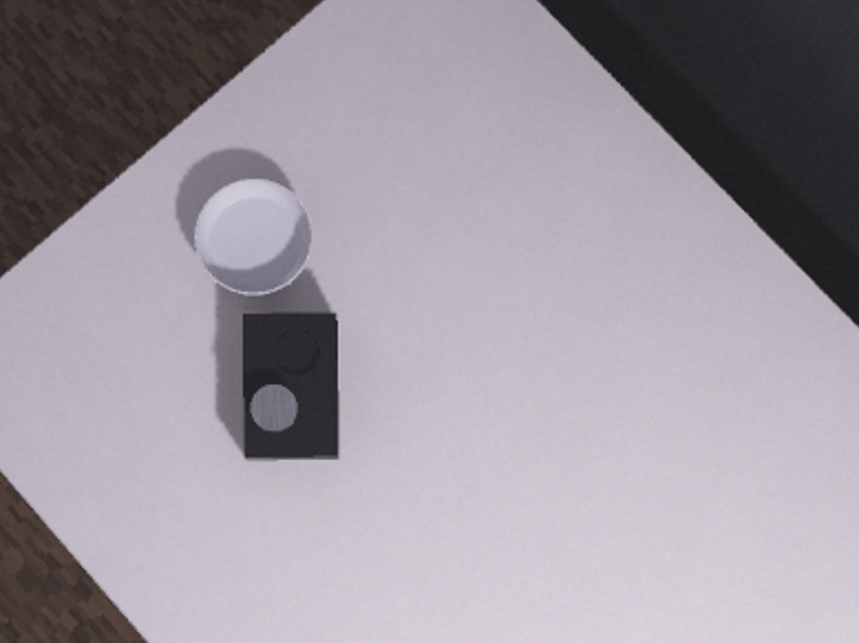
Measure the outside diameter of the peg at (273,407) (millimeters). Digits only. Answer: 36
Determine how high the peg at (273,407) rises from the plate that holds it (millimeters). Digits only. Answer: 15
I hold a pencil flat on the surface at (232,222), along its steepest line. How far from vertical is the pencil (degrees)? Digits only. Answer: 89
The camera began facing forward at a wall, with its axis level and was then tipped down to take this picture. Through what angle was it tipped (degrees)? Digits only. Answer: 80
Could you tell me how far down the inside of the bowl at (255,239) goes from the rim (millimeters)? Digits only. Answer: 23
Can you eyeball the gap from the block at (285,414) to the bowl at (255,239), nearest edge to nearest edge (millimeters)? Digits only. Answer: 18
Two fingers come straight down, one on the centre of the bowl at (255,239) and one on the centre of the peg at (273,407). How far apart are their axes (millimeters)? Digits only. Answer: 144
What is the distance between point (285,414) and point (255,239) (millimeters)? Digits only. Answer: 161
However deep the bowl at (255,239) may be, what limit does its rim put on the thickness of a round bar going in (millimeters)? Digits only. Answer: 94
